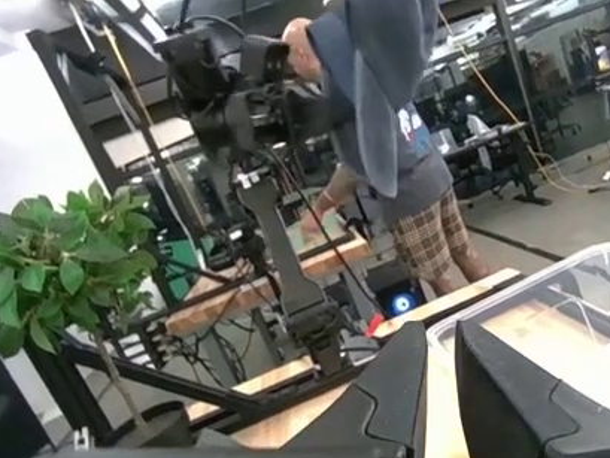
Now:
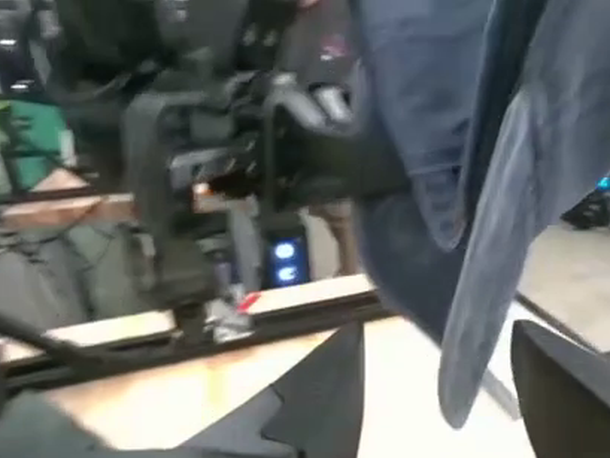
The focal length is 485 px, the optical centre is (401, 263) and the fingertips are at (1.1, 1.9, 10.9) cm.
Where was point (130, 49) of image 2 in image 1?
[208, 91]
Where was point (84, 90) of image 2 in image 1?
[196, 114]
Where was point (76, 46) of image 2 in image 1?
[186, 93]
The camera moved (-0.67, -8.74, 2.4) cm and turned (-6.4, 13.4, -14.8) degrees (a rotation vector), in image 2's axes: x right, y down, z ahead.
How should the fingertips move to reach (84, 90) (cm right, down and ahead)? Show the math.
Same point in image 1: (196, 114)
Lens distortion: small
Without the rotation = (196, 114) rotated by (6.4, -13.4, 14.8) degrees = (95, -46)
Parallax in y = -46 - 90 = -136 px
Pixels from centre = -46 - 263 = -309 px
Depth = (focal length * move down - pixels from centre * move ahead) / parallax = (485 * (-8.74) - (-309) * 2.4) / (-136) = (-4238.9 - (-741.6)) / (-136) = -3497.3 / (-136) = 25.7 cm
Right of the camera ~ -17.1 cm
Down from the camera ~ -9.3 cm
Offset = (right, down, depth) - fingertips = (-17.1, -9.3, 25.7) - (1.1, 1.9, 10.9) = (-18.2, -11.2, 14.8) cm
If I closed now, would that point be between the fingertips? no
